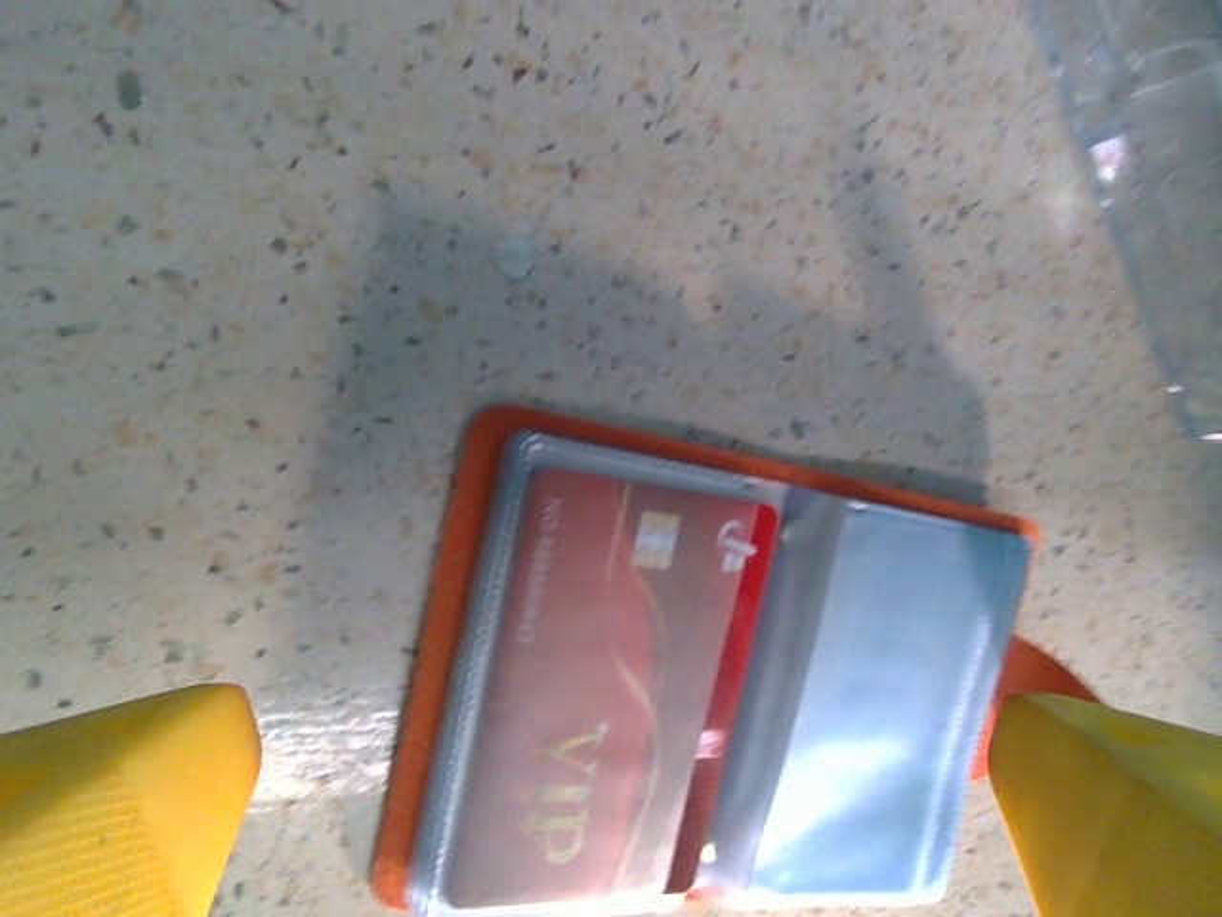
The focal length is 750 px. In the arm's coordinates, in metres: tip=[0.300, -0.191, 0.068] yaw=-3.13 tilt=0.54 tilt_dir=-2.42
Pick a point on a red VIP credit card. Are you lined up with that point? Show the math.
Red VIP credit card: pixel (634, 593)
Going straight down, the gripper lands at: (515, 612)
Error right in the picture ≈ 0.023 m
Error up in the picture ≈ 0.002 m
Picture right, in the arm's axes = (cos(yaw), sin(yaw)) = (cos(-3.13), sin(-3.13)) = (-1.000, -0.012)
Picture up, in the arm's axes = (-sin(yaw), cos(yaw)) = (0.012, -1.000)
Move = error right * picture right + error up * picture up = 0.023 * (-1.000, -0.012) + 0.002 * (0.012, -1.000) = (-0.023, -0.002) m
Target = tip + move = (0.300, -0.191) + (-0.023, -0.002) = (0.277, -0.193) m
Length of the move = sqrt((-0.023)^2 + (-0.002)^2) = 0.023 m
Lined up (within 0.02 m)? 0.023 >= 0.02, so no
